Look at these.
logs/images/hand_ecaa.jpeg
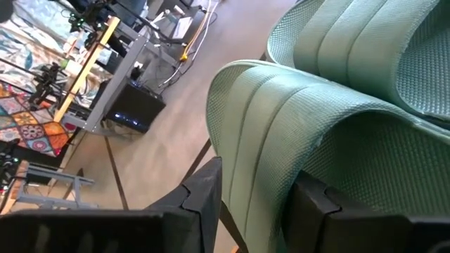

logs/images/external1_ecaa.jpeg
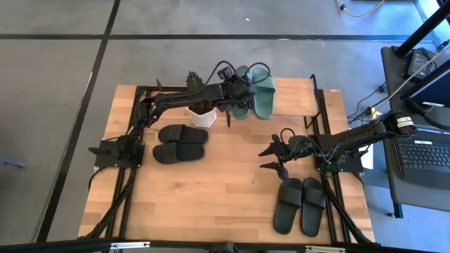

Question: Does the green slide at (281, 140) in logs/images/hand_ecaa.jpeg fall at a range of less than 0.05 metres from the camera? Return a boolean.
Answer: False

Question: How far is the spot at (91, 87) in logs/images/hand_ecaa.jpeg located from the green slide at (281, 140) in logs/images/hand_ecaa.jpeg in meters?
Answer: 3.05 metres.

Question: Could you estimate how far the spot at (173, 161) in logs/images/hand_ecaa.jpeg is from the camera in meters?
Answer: 2.06 metres.

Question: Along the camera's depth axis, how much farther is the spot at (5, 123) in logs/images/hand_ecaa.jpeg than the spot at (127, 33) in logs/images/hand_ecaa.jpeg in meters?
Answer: 1.27 metres.

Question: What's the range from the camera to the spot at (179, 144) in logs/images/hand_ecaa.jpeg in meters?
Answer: 2.11 metres.

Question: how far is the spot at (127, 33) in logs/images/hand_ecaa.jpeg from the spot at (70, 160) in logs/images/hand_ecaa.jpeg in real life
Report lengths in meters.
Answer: 3.05 metres.

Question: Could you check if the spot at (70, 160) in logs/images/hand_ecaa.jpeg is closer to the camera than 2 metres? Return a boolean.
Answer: False

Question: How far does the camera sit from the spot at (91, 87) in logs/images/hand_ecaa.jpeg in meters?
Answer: 2.63 metres.

